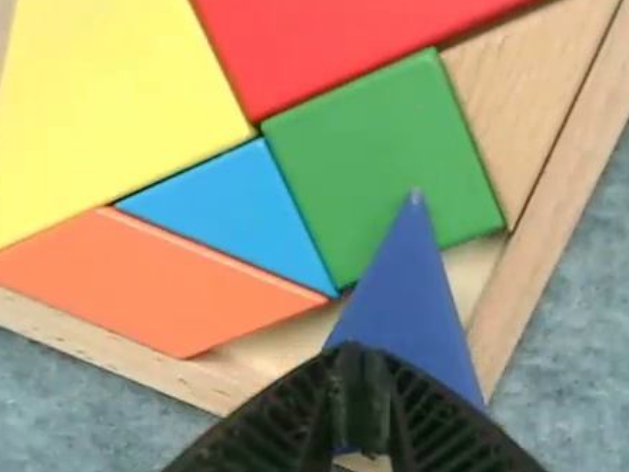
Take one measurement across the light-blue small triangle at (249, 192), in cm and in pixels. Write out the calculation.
True size ≈ 2.2 cm
Opposite edges: (225, 252), (268, 146)
Size in the image = √((268 - 225)² + (252 - 146)²) = 114 px
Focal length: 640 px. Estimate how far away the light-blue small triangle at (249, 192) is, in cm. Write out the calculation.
Depth = focal length · true size / size in the image = 640 · 2.2 / 114 = 12.4 cm
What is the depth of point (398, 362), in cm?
11.5
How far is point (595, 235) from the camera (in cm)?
12.6
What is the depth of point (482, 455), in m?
0.094
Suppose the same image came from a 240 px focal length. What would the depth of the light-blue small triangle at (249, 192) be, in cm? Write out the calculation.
Depth = focal length · true size / size in the image = 240 · 2.2 / 114 = 4.6 cm
